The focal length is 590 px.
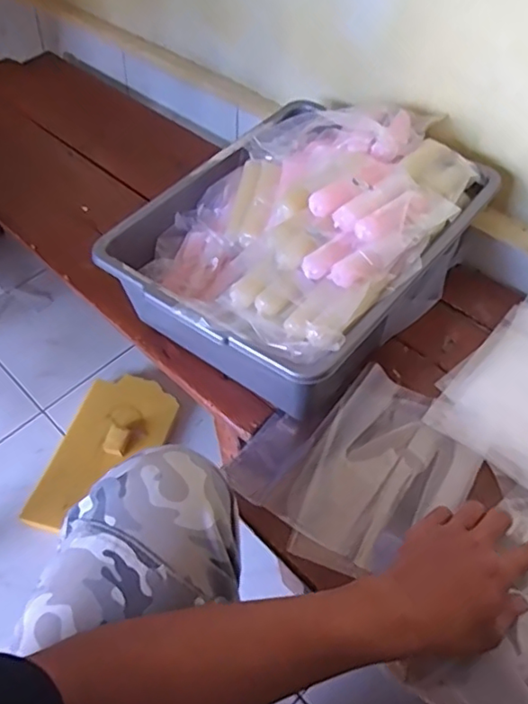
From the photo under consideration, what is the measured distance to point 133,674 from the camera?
371 mm

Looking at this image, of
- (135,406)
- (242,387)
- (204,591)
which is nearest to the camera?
(204,591)

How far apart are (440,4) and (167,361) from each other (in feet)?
1.67

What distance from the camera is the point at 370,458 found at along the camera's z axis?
23.75 inches

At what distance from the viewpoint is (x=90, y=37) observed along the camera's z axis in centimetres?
117.6

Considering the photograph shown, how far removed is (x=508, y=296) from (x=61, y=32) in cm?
106.6

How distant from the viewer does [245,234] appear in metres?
0.66

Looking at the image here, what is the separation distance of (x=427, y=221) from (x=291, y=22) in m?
0.48

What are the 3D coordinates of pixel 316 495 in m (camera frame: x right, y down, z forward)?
(0.051, 0.141, 0.581)

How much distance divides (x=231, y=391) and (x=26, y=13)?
1.09m

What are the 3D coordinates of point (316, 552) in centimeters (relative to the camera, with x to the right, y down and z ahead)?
(4.9, 18.7, 55.1)

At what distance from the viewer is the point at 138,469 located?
48.9 centimetres

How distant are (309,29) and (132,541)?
0.78 metres

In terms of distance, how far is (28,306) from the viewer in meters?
1.19

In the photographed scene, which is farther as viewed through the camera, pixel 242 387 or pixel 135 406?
pixel 135 406

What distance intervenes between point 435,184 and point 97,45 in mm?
845

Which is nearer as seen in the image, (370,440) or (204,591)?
(204,591)

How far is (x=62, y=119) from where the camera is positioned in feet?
3.50

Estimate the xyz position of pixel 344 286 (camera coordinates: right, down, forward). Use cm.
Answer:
(7.6, -6.2, 56.1)

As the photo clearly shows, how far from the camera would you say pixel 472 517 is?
1.645 feet

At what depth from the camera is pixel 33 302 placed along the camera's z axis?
3.916 ft

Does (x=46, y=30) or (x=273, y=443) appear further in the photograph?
(x=46, y=30)

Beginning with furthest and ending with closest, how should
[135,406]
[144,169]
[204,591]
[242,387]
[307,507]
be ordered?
[144,169] > [135,406] > [242,387] > [307,507] > [204,591]
